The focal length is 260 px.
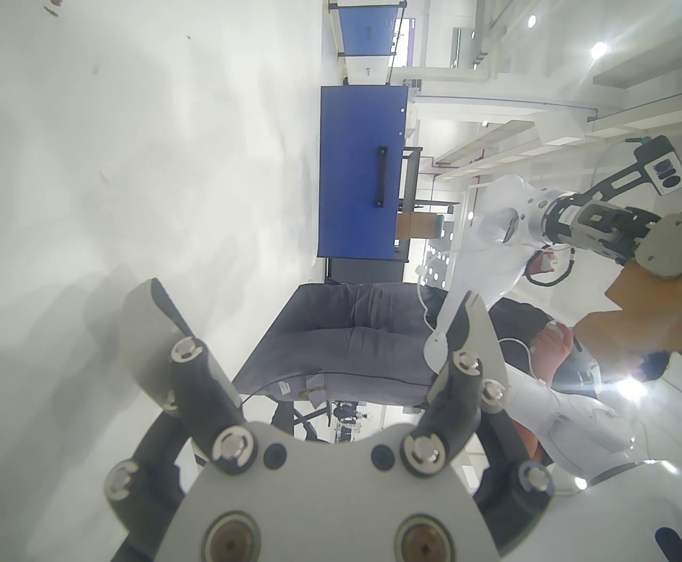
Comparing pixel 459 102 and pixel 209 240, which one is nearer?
pixel 209 240

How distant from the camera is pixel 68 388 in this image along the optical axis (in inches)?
3.28

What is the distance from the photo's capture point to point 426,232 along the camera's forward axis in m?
0.787

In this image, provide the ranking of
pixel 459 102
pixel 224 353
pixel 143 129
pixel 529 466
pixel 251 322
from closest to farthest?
pixel 529 466, pixel 143 129, pixel 224 353, pixel 251 322, pixel 459 102

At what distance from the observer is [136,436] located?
11.5 cm

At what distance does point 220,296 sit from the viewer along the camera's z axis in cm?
18.6

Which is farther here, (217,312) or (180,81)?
(217,312)

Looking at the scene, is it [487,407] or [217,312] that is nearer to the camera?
[487,407]

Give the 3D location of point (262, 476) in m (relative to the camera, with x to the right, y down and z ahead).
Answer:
(-0.015, 0.044, 0.055)

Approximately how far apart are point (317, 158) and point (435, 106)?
16.782ft

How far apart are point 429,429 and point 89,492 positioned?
131mm

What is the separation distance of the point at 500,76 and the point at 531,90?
0.582 metres

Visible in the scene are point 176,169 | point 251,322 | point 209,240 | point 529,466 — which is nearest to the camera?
point 529,466

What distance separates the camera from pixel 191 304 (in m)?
0.153

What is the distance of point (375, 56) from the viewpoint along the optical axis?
3.927 metres

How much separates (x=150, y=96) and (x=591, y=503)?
0.597m

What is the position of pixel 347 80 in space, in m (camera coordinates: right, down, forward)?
(0.284, -3.560, 4.396)

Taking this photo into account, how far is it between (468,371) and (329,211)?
1.810ft

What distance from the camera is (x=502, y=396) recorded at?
7.7cm

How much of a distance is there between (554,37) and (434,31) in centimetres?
204.0

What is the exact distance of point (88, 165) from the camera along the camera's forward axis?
8.6 cm

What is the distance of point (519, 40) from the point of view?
13.322 feet

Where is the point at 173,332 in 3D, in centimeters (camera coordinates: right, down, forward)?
(-5.1, 1.7, 8.2)
